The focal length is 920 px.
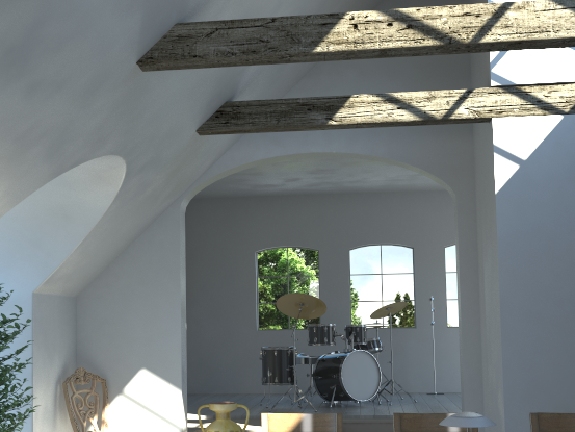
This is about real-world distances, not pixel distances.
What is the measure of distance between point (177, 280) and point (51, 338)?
4.36ft

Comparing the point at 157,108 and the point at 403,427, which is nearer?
the point at 403,427

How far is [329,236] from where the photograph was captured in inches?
542

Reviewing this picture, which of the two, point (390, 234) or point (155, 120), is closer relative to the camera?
point (155, 120)

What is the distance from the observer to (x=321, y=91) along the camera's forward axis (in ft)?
28.7

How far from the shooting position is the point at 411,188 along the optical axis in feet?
44.3

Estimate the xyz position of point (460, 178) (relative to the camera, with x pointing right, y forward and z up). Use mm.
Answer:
(1571, 8553, 339)

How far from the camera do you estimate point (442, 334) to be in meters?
13.5

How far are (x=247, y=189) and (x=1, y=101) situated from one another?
8607 mm

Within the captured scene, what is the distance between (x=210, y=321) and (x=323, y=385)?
116 inches

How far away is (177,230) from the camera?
8.72m

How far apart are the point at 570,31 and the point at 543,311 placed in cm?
251

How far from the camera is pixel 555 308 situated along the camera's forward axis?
280 inches

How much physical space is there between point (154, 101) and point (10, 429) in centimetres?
265

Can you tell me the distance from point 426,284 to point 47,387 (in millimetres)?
7084

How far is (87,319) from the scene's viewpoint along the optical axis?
869 cm

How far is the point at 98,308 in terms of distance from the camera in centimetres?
870

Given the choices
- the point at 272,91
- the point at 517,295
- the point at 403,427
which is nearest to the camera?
the point at 403,427

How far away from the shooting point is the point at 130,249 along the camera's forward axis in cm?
874

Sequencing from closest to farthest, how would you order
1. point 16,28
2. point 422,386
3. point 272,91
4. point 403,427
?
point 16,28 < point 403,427 < point 272,91 < point 422,386

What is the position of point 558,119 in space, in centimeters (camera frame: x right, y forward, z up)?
(208, 727, 74)

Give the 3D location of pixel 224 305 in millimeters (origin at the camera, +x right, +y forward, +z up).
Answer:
(-955, 13785, -1344)

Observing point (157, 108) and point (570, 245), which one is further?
point (570, 245)
